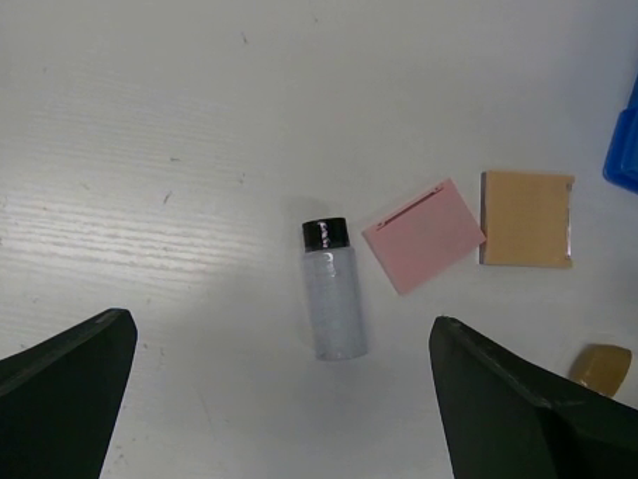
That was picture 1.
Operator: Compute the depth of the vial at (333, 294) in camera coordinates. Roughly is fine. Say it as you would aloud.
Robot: Thirty-five centimetres
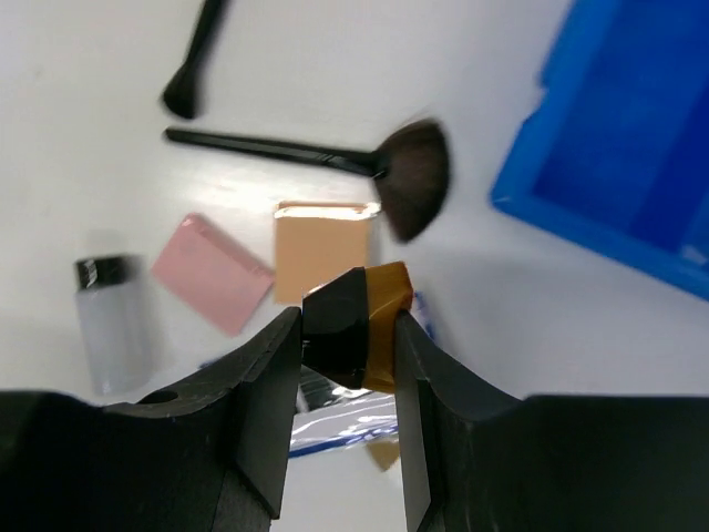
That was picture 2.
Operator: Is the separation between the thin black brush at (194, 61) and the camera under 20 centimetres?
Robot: Nope
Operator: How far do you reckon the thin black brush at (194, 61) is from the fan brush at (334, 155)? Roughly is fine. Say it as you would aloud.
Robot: Eleven centimetres
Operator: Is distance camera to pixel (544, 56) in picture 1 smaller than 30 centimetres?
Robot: Nope
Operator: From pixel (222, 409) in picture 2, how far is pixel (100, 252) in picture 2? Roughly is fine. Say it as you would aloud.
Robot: Twenty-nine centimetres
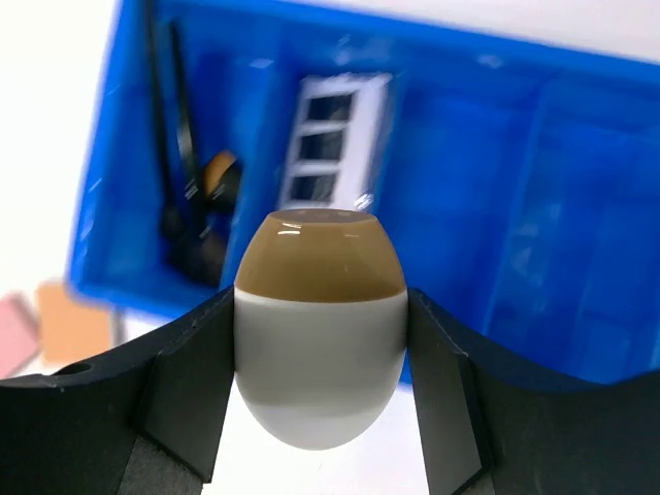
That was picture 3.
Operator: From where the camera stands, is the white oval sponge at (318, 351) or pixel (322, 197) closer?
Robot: The white oval sponge at (318, 351)
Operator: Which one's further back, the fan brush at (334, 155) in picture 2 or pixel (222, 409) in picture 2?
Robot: The fan brush at (334, 155) in picture 2
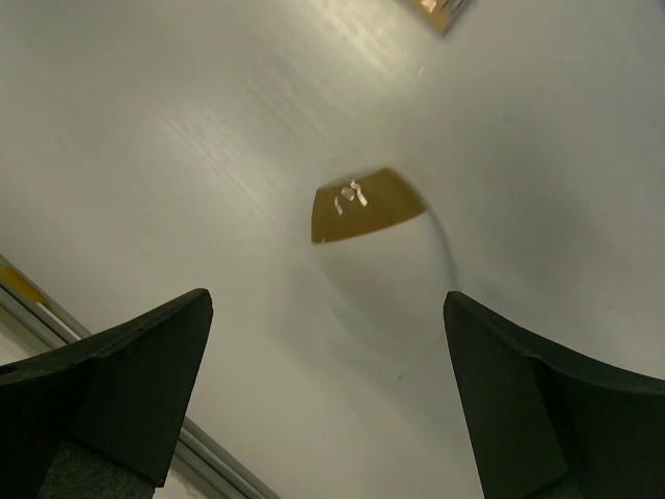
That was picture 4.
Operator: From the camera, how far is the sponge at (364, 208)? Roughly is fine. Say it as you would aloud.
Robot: Twenty centimetres
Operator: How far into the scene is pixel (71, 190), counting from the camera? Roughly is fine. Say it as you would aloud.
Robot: Twenty-three centimetres
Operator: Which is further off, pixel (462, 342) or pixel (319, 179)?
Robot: Pixel (319, 179)
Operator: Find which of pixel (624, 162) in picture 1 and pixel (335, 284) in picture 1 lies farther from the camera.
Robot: Pixel (624, 162) in picture 1
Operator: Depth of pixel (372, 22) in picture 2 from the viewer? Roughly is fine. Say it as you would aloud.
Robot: Twenty-seven centimetres
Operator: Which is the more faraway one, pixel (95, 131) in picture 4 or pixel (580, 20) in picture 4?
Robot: Pixel (95, 131) in picture 4
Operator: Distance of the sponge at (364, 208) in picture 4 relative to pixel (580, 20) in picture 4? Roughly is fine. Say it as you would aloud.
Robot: Twelve centimetres
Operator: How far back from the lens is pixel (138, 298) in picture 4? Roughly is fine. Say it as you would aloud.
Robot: Twenty-five centimetres
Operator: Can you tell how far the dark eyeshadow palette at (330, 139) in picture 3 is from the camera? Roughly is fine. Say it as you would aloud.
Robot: Twenty-eight centimetres
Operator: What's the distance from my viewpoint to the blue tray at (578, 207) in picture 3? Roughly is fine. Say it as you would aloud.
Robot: Twenty-nine centimetres
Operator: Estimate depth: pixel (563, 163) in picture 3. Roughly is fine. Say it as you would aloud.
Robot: Twenty-nine centimetres
